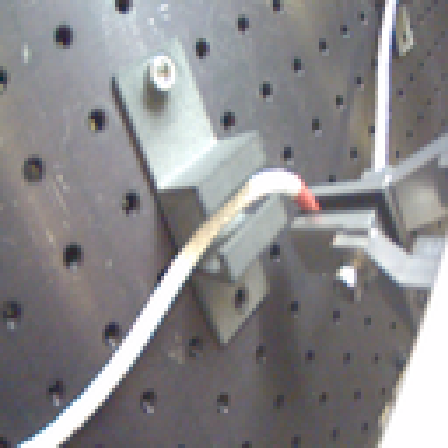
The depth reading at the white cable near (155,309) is 5 inches.
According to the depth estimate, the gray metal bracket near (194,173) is 5 inches from the camera.
